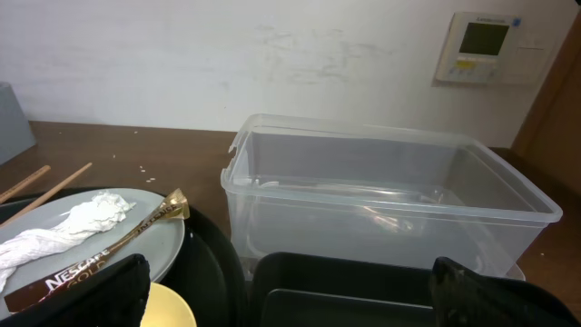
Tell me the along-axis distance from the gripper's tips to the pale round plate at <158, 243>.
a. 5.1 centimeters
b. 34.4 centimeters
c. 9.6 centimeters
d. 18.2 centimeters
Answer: d. 18.2 centimeters
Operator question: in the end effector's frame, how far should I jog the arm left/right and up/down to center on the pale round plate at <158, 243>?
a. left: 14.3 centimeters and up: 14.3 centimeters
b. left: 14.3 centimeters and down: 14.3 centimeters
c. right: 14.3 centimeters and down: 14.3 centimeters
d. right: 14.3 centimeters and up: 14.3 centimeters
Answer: b. left: 14.3 centimeters and down: 14.3 centimeters
